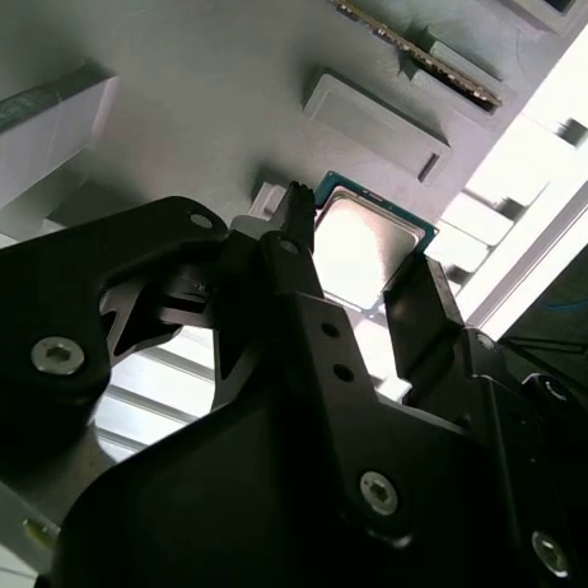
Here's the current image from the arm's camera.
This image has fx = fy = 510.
**Question:** From this photo, how wide is the grey holder block at (336,105)?
Options: 32 mm | 16 mm | 62 mm
**Answer:** 16 mm

**Question:** Tell me how long the grey holder block at (336,105) is, end to end.
Options: 120 mm | 28 mm | 57 mm
**Answer:** 57 mm

